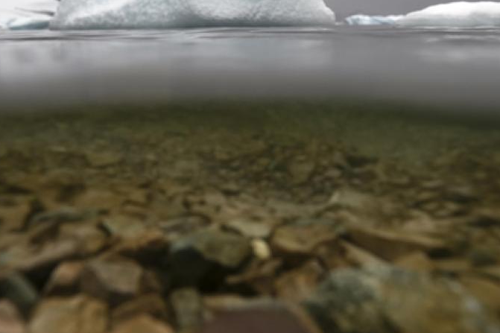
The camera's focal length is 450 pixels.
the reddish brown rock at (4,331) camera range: 17 in
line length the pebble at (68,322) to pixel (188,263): 6 in
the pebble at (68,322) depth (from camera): 18 in
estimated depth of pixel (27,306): 19 in
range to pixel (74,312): 18 in
